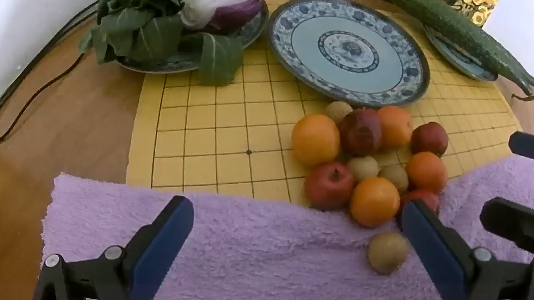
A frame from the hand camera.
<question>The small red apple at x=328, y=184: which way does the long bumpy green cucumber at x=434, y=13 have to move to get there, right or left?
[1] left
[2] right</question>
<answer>1</answer>
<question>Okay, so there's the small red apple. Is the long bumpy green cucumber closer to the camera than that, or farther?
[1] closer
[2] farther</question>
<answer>2</answer>
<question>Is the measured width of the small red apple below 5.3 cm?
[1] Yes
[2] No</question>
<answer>1</answer>
